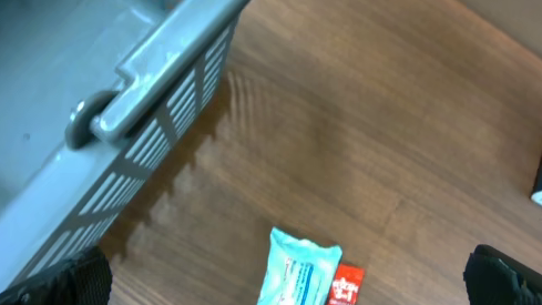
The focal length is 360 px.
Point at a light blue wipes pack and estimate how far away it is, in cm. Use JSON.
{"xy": [303, 263], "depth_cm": 37.0}
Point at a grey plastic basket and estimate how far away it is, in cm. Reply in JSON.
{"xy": [61, 33], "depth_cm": 36.4}
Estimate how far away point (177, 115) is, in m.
0.261
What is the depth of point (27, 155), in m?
0.337
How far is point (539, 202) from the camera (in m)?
0.445
